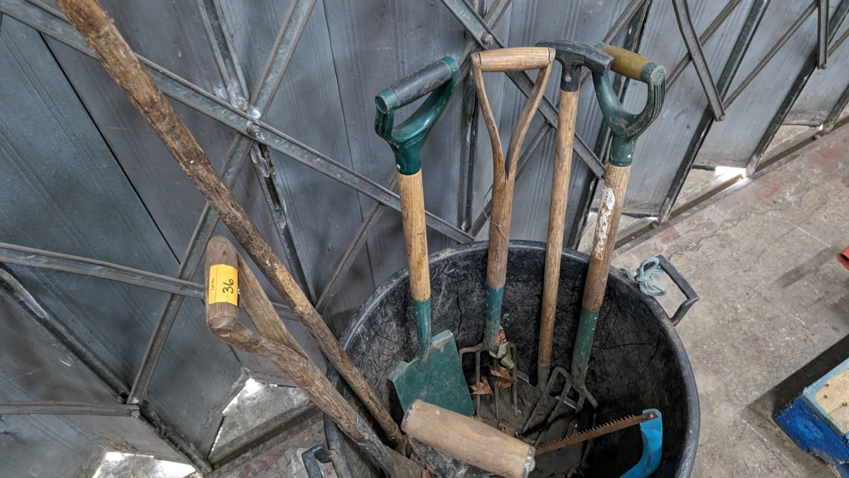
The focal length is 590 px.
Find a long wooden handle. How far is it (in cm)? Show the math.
Pixel: (557, 225)
Edge pixels: (541, 383), (570, 93)
Span in pixels = sqrt((570 - 541)^2 + (383 - 93)^2) = 291 px
True span: about 60.3 cm
Distance = focal length * true span / span in pixels = 590 * 60.3 / 291 = 122.3 cm
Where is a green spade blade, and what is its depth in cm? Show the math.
Pixel: (435, 378)
Edge pixels: (396, 365), (468, 390)
Span in pixels = sqrt((468 - 396)^2 + (390 - 365)^2) = 76 px
True span: about 17.7 cm
Distance = focal length * true span / span in pixels = 590 * 17.7 / 76 = 137.4 cm
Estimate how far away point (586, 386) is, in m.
1.502
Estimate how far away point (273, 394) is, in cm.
184.8
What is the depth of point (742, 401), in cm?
174.3
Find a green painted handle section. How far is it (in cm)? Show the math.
Pixel: (626, 118)
Edge pixels: (614, 165), (647, 63)
Span in pixels = sqrt((647 - 614)^2 + (165 - 63)^2) = 107 px
True span: about 19.7 cm
Distance = focal length * true span / span in pixels = 590 * 19.7 / 107 = 108.6 cm
